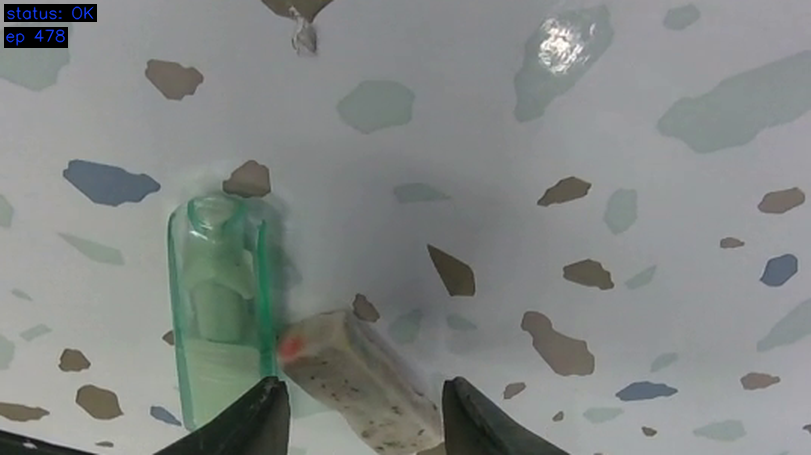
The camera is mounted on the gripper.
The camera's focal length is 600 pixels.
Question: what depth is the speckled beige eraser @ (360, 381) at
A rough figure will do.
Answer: 6 inches

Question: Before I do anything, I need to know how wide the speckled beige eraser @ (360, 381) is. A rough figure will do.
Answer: 1 inch

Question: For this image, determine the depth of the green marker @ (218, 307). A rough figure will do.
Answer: 5 inches

